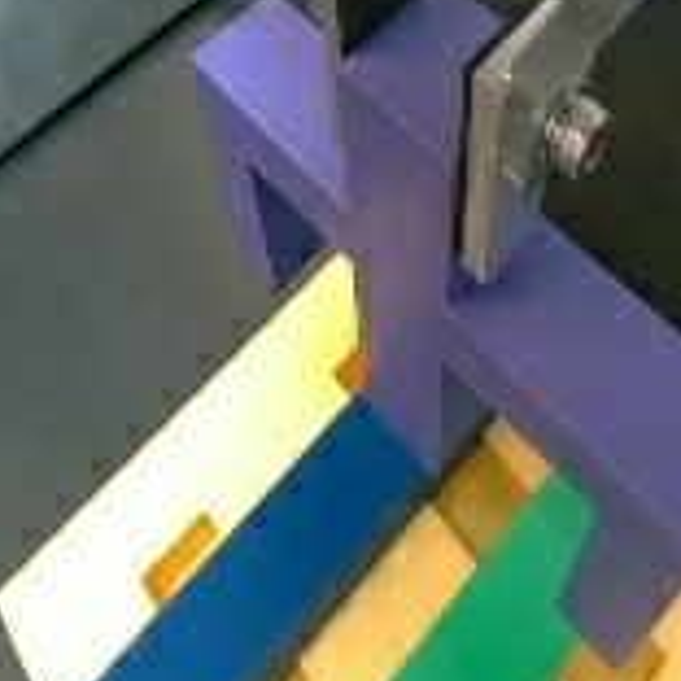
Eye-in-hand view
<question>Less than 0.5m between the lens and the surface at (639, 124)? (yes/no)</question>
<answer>yes</answer>
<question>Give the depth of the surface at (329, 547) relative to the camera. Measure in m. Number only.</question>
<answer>0.252</answer>
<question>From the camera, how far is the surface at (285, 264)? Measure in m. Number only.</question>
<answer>0.243</answer>
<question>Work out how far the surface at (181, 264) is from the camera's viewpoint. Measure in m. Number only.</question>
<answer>0.411</answer>
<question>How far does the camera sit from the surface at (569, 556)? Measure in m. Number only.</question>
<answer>0.241</answer>
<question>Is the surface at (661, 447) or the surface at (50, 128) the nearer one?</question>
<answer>surface at (661, 447)</answer>
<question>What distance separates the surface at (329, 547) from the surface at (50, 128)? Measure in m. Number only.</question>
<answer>0.329</answer>
